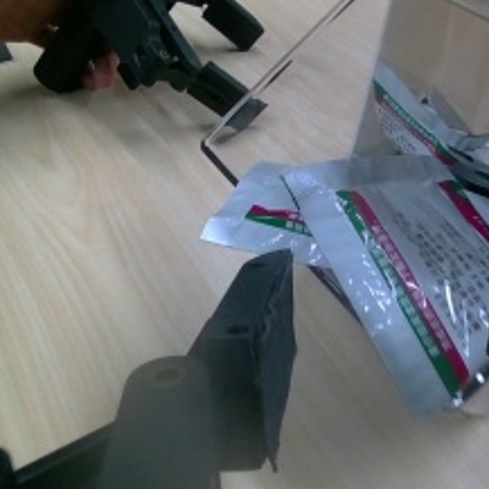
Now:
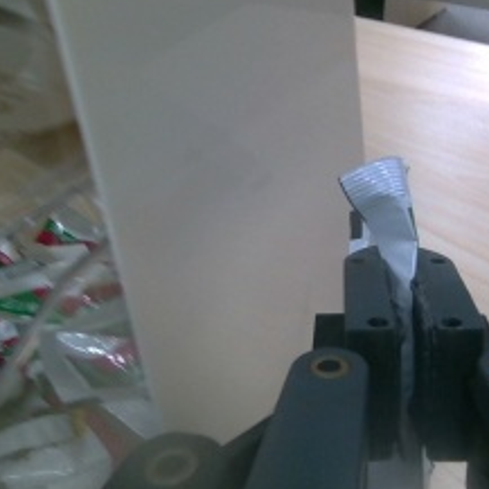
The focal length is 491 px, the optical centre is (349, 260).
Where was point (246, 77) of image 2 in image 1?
out of view
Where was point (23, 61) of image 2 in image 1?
out of view
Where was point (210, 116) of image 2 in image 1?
out of view
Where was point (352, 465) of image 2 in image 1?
on the gripper
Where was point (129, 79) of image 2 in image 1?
out of view
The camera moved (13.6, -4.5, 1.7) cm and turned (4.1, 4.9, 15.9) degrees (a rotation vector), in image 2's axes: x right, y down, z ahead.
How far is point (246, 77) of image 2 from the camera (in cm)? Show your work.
Same point in image 1: out of view, so can't triangulate
Depth ≈ 12.8 cm
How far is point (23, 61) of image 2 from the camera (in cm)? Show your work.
Same point in image 1: out of view, so can't triangulate
Depth ≈ 9.2 cm
